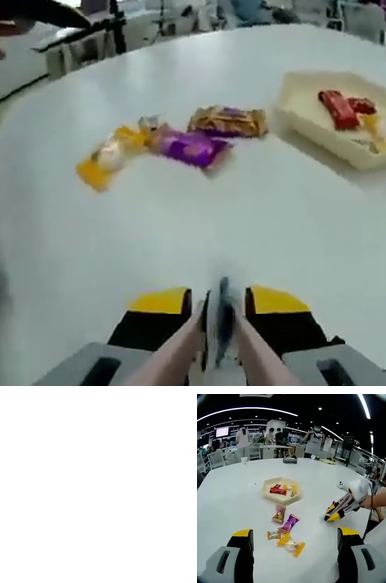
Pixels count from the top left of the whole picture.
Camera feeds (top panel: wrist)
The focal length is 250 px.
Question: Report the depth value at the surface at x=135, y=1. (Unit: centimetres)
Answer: 335.7

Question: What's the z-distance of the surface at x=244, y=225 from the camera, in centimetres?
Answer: 17.5

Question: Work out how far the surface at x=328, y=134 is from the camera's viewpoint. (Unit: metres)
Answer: 0.193

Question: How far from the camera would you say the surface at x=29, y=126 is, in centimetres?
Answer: 35.5

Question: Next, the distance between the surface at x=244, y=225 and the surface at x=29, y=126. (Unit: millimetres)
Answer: 399

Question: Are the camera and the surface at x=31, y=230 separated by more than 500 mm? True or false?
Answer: false

